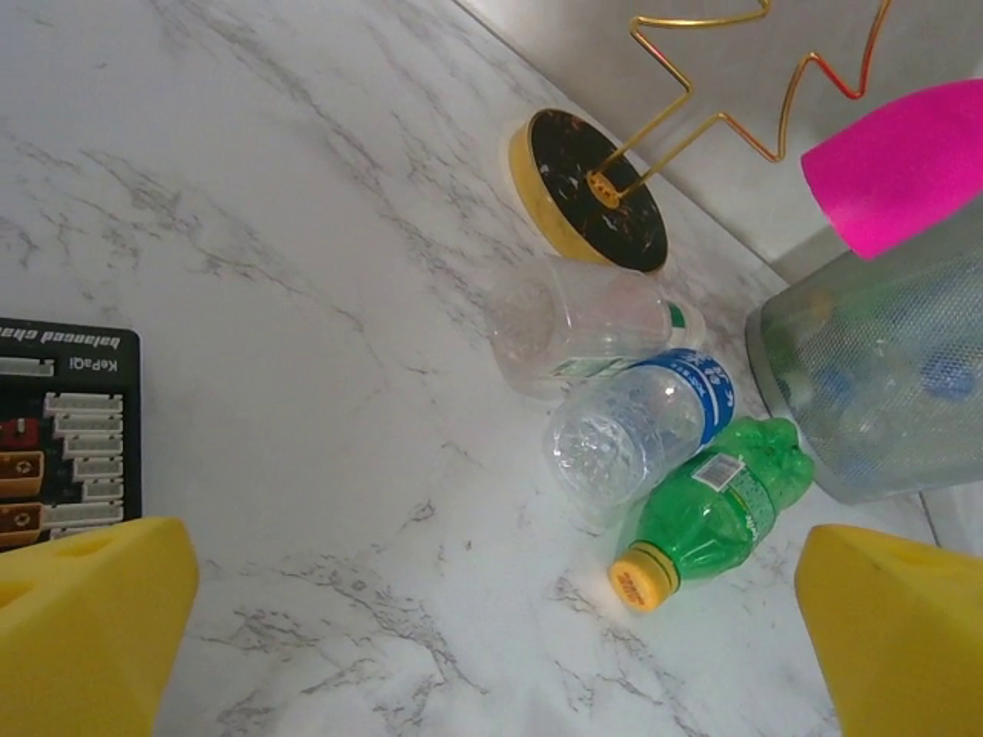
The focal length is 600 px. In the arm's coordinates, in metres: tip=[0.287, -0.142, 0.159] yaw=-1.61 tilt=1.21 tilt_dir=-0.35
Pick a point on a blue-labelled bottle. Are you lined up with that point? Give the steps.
Blue-labelled bottle: pixel (653, 421)
Spot straight below the gripper: (206, 652)
Offset right in the picture ≈ 0.171 m
Offset up in the picture ≈ 0.118 m
Picture right, in the arm's axes = (cos(yaw), sin(yaw)) = (cos(-1.61), sin(-1.61)) = (-0.039, -0.999)
Picture up, in the arm's axes = (-sin(yaw), cos(yaw)) = (0.999, -0.039)
Move = offset right · picture right + offset up · picture up = 0.171 · (-0.039, -0.999) + 0.118 · (0.999, -0.039) = (0.111, -0.175) m
New position = tip + move = (0.287, -0.142) + (0.111, -0.175) = (0.398, -0.317) m
Distance to move = √(0.111² + (-0.175)²) = 0.207 m
Lined up (within 0.02 m)? 0.207 ≥ 0.02, so no
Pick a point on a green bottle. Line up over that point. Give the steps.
Green bottle: pixel (714, 499)
Spot straight below the gripper: (206, 652)
Offset right in the picture ≈ 0.227 m
Offset up in the picture ≈ 0.093 m
Picture right, in the arm's axes = (cos(yaw), sin(yaw)) = (cos(-1.61), sin(-1.61)) = (-0.039, -0.999)
Picture up, in the arm's axes = (-sin(yaw), cos(yaw)) = (0.999, -0.039)
Move = offset right · picture right + offset up · picture up = 0.227 · (-0.039, -0.999) + 0.093 · (0.999, -0.039) = (0.084, -0.230) m
New position = tip + move = (0.287, -0.142) + (0.084, -0.230) = (0.371, -0.372) m
Distance to move = √(0.084² + (-0.230)²) = 0.245 m
Lined up before moving (within 0.02 m)? 0.245 ≥ 0.02, so no
